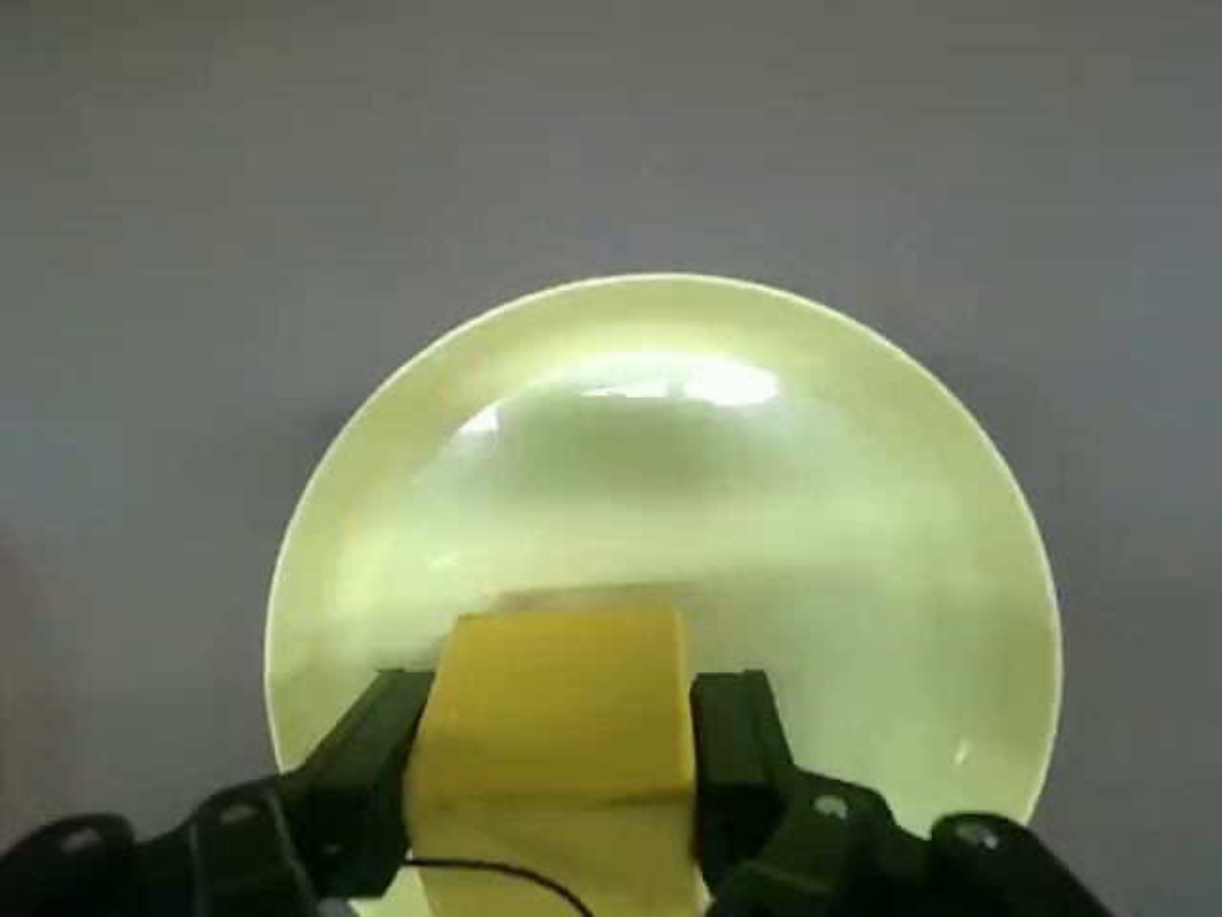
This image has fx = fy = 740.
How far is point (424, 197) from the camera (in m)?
0.186
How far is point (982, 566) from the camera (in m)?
0.178
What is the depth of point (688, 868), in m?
0.117
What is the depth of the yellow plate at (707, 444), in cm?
17.3
